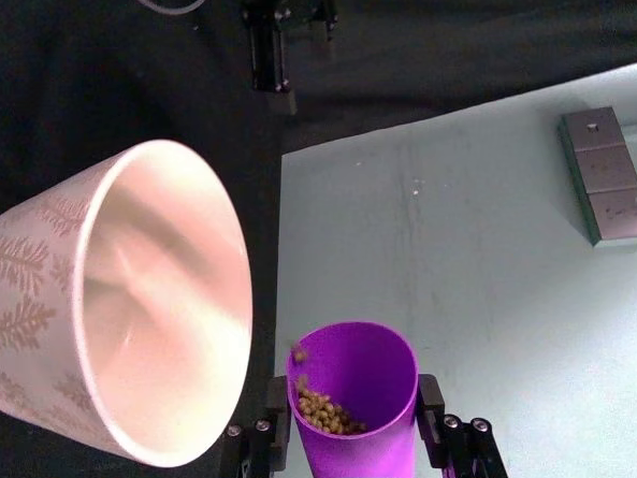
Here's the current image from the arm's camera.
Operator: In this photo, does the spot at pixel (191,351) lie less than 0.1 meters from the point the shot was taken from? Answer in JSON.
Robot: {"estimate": false}
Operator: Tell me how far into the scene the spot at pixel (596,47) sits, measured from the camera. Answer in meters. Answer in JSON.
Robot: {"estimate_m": 0.779}
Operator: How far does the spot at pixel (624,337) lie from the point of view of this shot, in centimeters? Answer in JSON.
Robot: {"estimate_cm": 66.3}
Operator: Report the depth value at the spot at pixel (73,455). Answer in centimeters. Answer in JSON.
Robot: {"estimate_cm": 21.6}
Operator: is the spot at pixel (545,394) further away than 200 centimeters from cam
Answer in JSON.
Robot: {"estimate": false}
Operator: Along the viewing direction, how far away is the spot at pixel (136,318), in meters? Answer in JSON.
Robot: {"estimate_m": 0.240}
